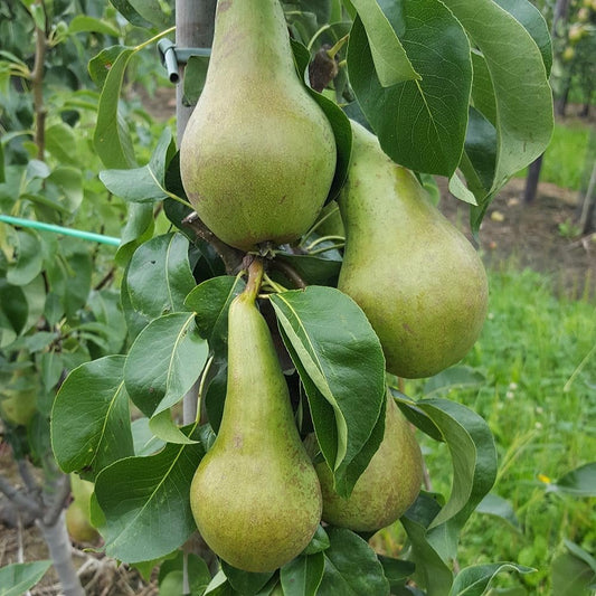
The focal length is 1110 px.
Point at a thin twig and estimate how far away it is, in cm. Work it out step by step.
Pixel: (216, 243)
Edges: (187, 216), (239, 267)
Size in the image = sqrt((239 - 187)^2 + (267 - 216)^2) = 73 px
Real size: about 3.8 cm
Depth = focal length * real size / size in the image = 1110 * 3.8 / 73 = 57.8 cm
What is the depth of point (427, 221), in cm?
54.6
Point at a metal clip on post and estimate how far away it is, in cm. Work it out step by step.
Pixel: (177, 57)
Edges: (161, 59), (210, 50)
Size in the image = sqrt((210 - 161)^2 + (59 - 50)^2) = 50 px
Real size: about 2.7 cm
Depth = focal length * real size / size in the image = 1110 * 2.7 / 50 = 59.9 cm
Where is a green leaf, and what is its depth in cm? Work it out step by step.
Pixel: (336, 367)
Edges: (313, 286), (362, 470)
Size in the image = sqrt((362 - 313)^2 + (470 - 286)^2) = 190 px
Real size: about 8.6 cm
Depth = focal length * real size / size in the image = 1110 * 8.6 / 190 = 50.2 cm
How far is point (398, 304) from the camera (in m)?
0.524
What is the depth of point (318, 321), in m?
0.514
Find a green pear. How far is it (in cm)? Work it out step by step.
Pixel: (255, 459)
Edges: (248, 284), (259, 570)
Size in the image = sqrt((259 - 248)^2 + (570 - 284)^2) = 286 px
Real size: about 13.6 cm
Depth = focal length * real size / size in the image = 1110 * 13.6 / 286 = 52.8 cm
